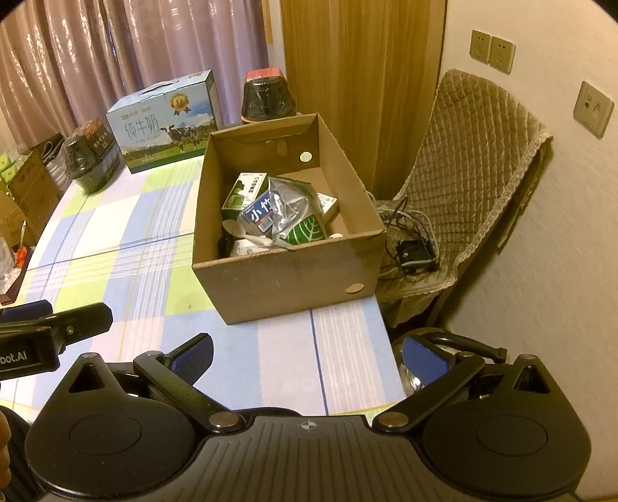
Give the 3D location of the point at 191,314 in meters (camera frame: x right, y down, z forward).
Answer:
(-0.173, 0.069, 0.402)

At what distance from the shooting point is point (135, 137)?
0.582 m

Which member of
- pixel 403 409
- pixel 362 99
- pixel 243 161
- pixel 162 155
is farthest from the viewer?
pixel 362 99

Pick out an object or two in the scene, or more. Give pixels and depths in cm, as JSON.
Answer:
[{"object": "cardboard box", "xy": [286, 274], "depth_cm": 32.2}]

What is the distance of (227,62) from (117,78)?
0.632 meters

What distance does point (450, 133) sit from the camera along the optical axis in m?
0.693

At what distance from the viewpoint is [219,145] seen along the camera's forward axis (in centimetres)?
50.3

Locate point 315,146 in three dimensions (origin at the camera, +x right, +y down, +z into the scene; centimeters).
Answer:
(1.6, -24.6, 55.4)

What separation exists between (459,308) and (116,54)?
2.030m

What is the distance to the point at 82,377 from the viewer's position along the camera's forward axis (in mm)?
62

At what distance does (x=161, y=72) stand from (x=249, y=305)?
5.172ft

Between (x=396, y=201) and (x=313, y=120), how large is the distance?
594mm

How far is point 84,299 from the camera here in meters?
0.428

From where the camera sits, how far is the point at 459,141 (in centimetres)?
66.5

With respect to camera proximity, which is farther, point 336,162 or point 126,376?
point 336,162

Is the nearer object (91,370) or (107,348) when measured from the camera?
(91,370)

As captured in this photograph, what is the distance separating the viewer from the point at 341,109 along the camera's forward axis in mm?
808

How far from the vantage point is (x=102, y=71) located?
3.306 feet
